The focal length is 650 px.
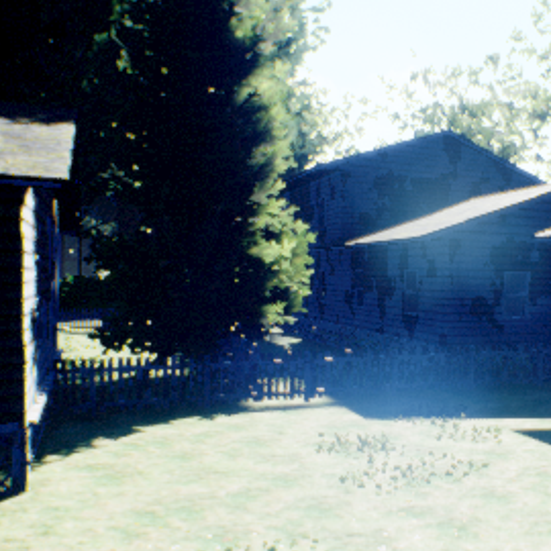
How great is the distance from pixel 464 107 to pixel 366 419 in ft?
202

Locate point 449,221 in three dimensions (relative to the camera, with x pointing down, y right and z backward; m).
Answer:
(-1.76, 5.67, -20.55)

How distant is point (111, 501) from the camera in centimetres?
994

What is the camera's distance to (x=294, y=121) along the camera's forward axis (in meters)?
78.4

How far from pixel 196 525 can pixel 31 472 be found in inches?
159

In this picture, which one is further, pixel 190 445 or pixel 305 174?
pixel 305 174

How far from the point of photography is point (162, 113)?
67.0 feet

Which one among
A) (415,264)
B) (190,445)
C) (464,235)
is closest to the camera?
(190,445)

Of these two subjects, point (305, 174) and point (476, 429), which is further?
point (305, 174)

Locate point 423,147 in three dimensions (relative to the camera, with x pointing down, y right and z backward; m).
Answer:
(-6.00, 7.06, -30.42)

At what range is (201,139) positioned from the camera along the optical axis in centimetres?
1996

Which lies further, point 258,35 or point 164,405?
point 258,35

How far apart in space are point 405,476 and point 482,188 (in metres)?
23.6

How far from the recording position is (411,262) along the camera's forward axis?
73.2 feet

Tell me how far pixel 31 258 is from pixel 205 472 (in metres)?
4.45

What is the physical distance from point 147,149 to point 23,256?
10.1m

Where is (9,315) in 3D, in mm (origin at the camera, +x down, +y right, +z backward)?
(610, -3656, -10411)

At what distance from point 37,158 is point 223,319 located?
32.0ft

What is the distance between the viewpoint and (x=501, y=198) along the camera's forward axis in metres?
23.2

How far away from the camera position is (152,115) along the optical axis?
20.3 metres

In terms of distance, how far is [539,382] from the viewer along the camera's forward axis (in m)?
18.9

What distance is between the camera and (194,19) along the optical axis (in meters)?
19.0

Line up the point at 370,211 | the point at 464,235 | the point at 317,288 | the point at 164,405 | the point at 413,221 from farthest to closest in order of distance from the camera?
the point at 317,288
the point at 370,211
the point at 413,221
the point at 464,235
the point at 164,405
